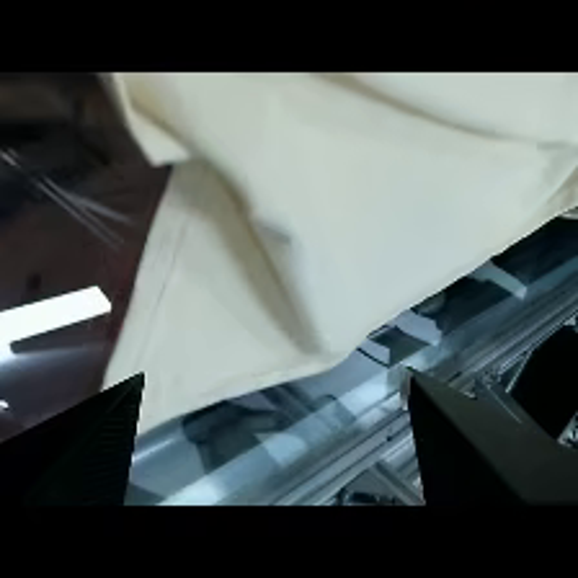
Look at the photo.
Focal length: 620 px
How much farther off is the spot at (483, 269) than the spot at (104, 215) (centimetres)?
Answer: 32.0
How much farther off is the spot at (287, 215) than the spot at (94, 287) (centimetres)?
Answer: 4.8
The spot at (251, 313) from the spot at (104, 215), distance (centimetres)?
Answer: 10.9
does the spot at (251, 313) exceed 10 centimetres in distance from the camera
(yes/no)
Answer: Yes.
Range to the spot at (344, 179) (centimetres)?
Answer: 29.2
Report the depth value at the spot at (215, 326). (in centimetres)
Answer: 28.8
